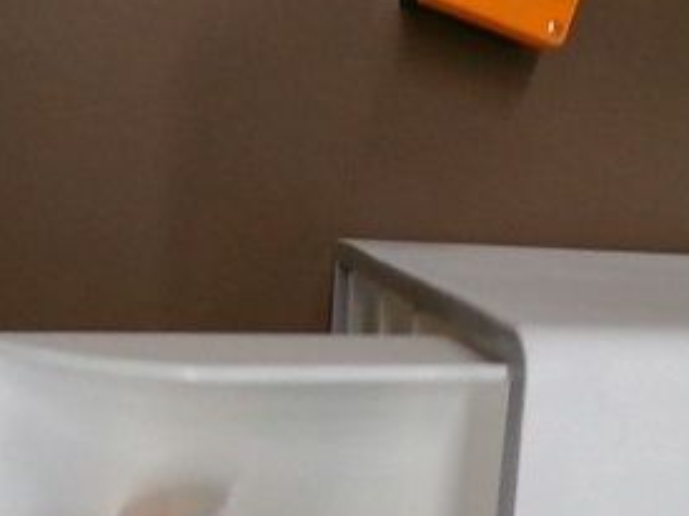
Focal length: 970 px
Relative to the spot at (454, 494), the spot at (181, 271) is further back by 0.189 m.
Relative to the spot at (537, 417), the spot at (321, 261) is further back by 0.271 m.
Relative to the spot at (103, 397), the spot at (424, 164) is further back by 0.248 m.
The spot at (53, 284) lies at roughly 0.550 m from the camera.
